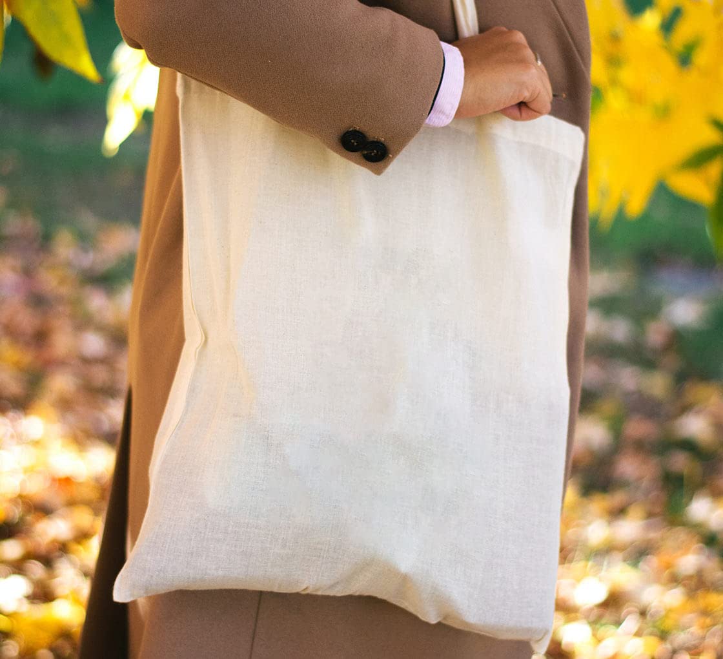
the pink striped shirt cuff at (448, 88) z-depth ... 108.6 centimetres
